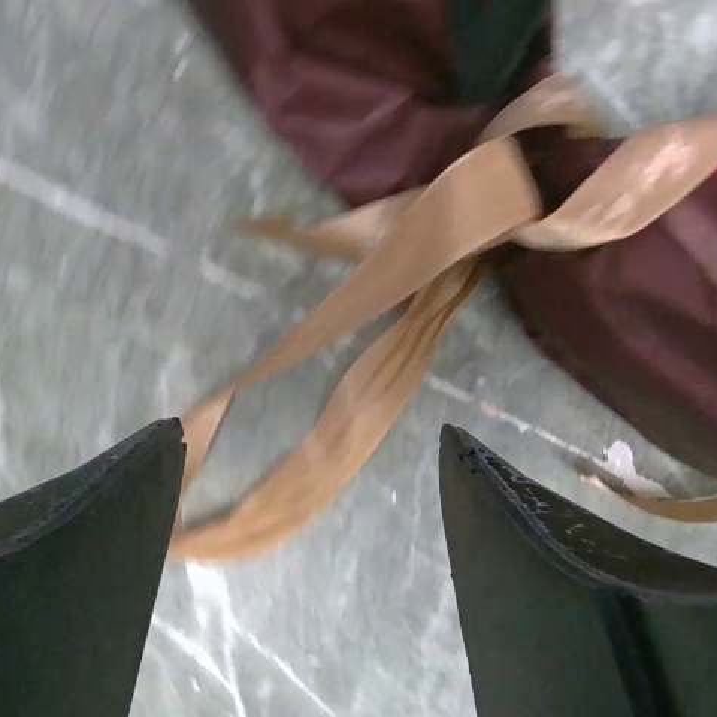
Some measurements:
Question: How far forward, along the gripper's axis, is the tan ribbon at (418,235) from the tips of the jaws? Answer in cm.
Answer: 7.1 cm.

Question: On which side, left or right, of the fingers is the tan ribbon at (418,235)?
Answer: Right.

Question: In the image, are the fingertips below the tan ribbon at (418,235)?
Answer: Yes.

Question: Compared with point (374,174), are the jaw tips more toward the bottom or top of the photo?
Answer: Bottom.

